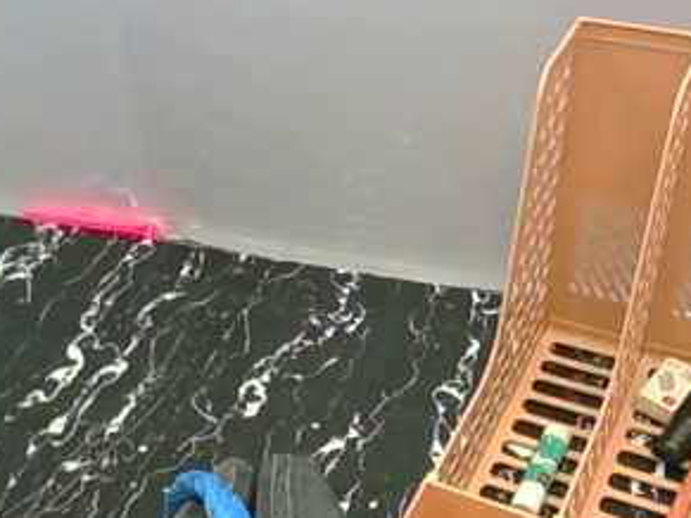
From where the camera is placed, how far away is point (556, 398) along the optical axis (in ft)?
2.357

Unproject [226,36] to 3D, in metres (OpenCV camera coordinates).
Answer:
(-0.101, -0.186, 0.813)

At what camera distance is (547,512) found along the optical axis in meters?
0.636

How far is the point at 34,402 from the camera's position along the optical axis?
75.8cm

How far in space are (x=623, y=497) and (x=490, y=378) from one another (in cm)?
12.4

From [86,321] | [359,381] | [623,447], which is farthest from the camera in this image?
[86,321]

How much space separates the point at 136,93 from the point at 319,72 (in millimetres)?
185

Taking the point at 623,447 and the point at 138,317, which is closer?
the point at 623,447

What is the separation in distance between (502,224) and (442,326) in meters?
0.104

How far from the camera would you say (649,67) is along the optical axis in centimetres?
61.7

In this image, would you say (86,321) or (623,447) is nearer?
(623,447)

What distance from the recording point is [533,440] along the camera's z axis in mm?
686

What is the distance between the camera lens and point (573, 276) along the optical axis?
2.438 ft

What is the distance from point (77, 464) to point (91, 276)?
0.789 feet

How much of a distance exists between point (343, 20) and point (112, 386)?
352 millimetres

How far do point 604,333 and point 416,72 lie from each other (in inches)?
10.22

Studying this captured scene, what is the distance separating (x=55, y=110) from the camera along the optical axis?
0.915 metres

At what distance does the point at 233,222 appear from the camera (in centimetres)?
92.0

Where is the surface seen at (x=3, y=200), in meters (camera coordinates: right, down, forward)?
(-0.366, -0.062, 0.998)

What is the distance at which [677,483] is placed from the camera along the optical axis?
64.7 cm

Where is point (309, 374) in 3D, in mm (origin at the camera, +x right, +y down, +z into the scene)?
(-30, 96, 767)

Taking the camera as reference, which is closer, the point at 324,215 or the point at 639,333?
the point at 639,333

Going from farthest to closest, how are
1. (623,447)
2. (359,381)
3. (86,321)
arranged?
1. (86,321)
2. (359,381)
3. (623,447)
